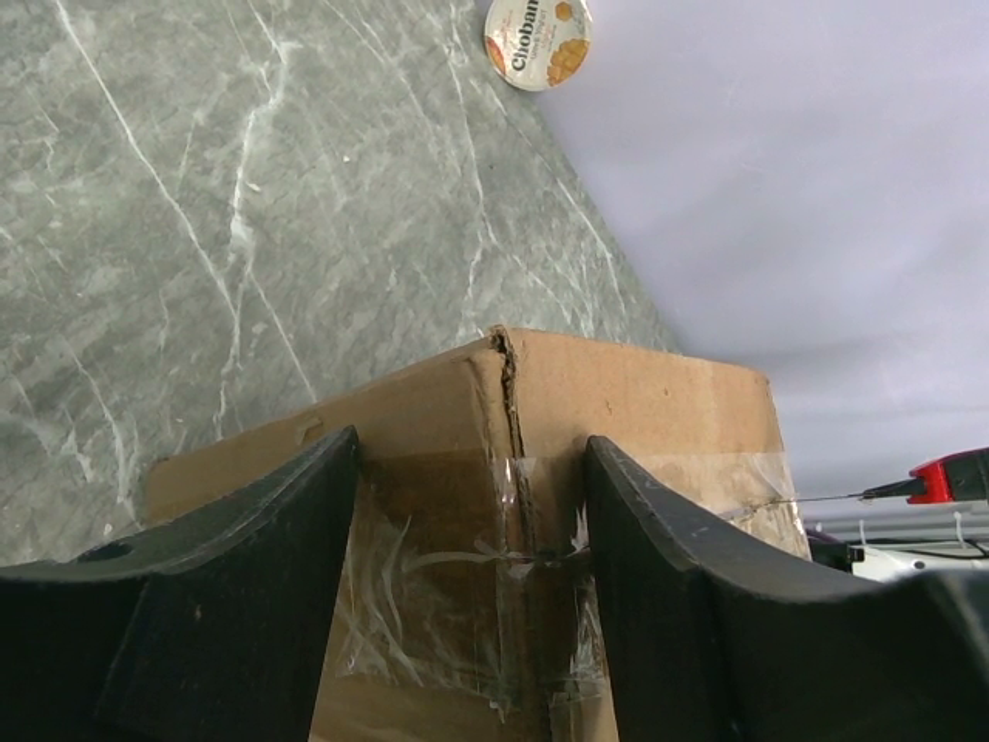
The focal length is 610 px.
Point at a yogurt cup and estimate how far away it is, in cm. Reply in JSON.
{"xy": [536, 39], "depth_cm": 54.4}
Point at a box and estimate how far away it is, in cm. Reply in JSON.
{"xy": [618, 402], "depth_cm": 15.8}
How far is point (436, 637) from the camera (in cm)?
12.8
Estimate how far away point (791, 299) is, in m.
0.666
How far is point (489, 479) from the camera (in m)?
0.121
